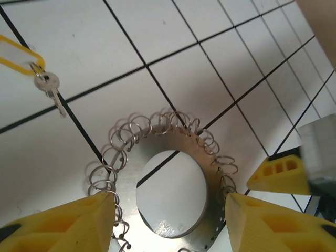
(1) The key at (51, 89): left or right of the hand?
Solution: Left.
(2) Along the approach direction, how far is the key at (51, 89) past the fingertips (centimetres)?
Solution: Around 10.7 cm.
